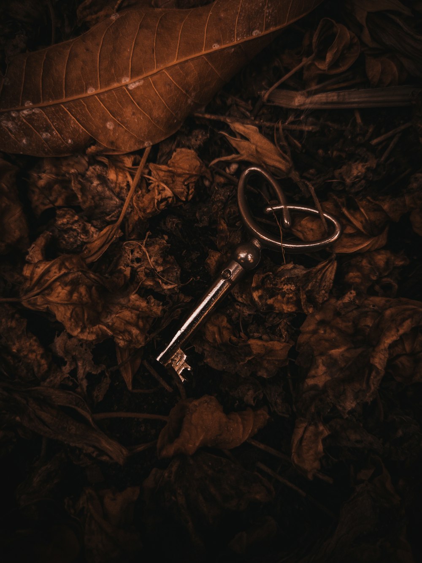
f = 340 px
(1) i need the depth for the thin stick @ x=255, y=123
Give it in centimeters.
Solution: 11.6 cm
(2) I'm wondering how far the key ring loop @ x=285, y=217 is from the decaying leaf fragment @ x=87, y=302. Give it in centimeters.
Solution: 7.0 cm
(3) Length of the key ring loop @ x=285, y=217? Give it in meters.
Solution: 0.034 m
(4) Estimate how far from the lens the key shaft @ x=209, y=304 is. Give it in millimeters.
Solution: 112 mm
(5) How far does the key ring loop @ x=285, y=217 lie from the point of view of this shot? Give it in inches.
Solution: 4.3 in
